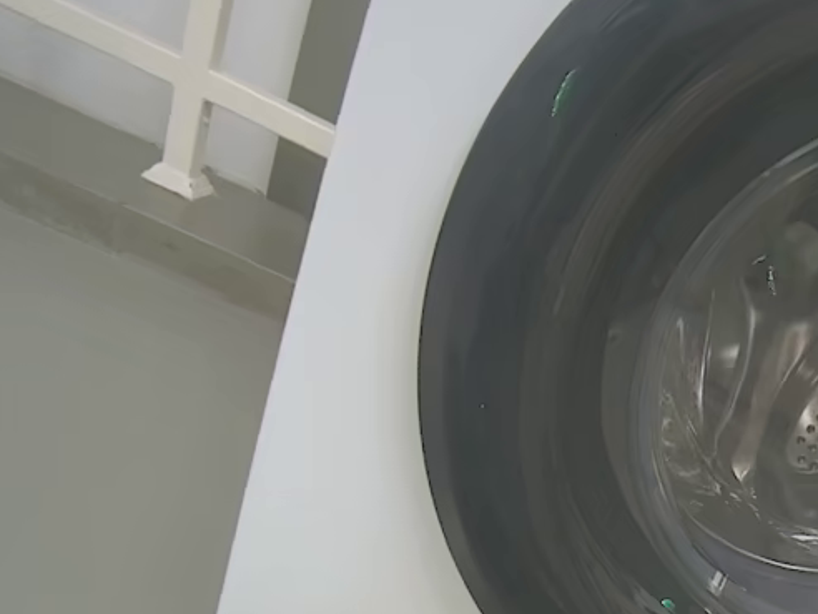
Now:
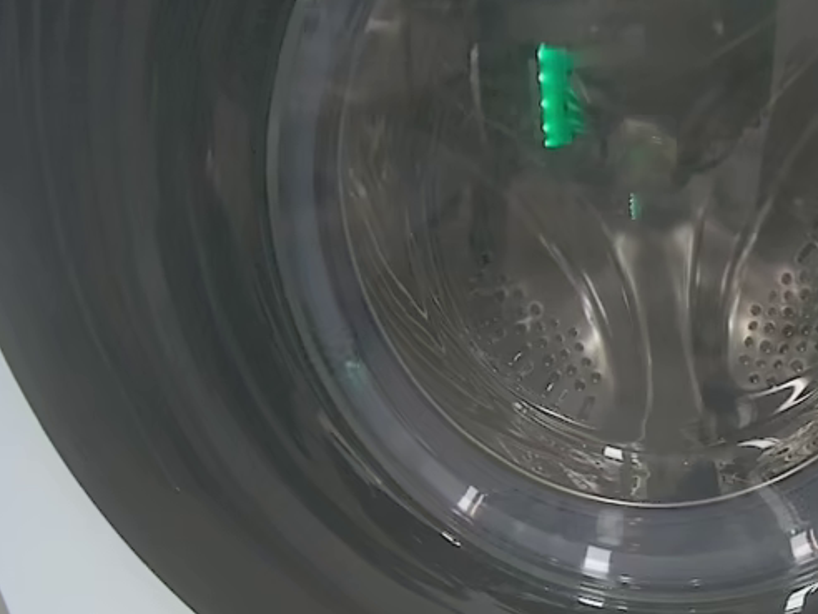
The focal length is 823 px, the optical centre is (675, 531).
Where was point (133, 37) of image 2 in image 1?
[671, 141]
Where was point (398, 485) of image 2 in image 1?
[629, 491]
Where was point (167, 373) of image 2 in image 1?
[538, 361]
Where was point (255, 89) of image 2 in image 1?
[710, 196]
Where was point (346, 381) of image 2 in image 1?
[635, 404]
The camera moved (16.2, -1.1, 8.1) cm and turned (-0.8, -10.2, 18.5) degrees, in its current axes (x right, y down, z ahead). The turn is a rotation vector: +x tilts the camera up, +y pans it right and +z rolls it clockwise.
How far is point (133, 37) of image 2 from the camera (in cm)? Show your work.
Match in image 1: (671, 141)
Lens distortion: too large to triangulate
Depth by eye: about 23.0 cm
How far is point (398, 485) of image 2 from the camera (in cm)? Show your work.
Match in image 1: (629, 491)
Lens distortion: small
With the camera's turn undone = (629, 491) rotated by (0.8, 10.2, -18.5) degrees = (761, 473)
Disparity in x = 761 - 398 = 363 px
Pixels from centre = 761 - 675 = 86 px
Depth = (focal length * move right - pixels from centre * move ahead) / disparity = (823 * 16.2 - 86 * 8.1) / 363 = (13332.6 - 696.6) / 363 = 12636 / 363 = 34.8 cm
